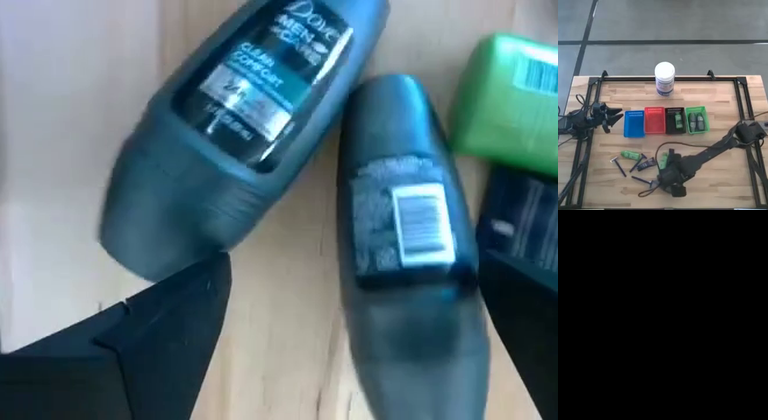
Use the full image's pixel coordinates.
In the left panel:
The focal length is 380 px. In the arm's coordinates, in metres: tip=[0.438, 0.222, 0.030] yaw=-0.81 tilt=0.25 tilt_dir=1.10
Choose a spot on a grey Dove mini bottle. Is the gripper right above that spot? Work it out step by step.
Grey Dove mini bottle: pixel (406, 221)
Going straight down, the gripper lands at: (365, 273)
Offset right in the image ≈ 0.010 m
Offset up in the image ≈ 0.017 m
Image right, in the arm's axes = (cos(yaw), sin(yaw)) = (cos(-0.81), sin(-0.81)) = (0.689, -0.724)
Image up, in the arm's axes = (-sin(yaw), cos(yaw)) = (0.724, 0.689)
Move = offset right × image right + offset up × image up = 0.010 × (0.689, -0.724) + 0.017 × (0.724, 0.689) = (0.019, 0.004) m
Goal = tip + move = (0.438, 0.222) + (0.019, 0.004) = (0.457, 0.226) m
Length of the move = √(0.019² + 0.004²) = 0.019 m
Lined up (within 0.02 m)? 0.019 < 0.02, so yes
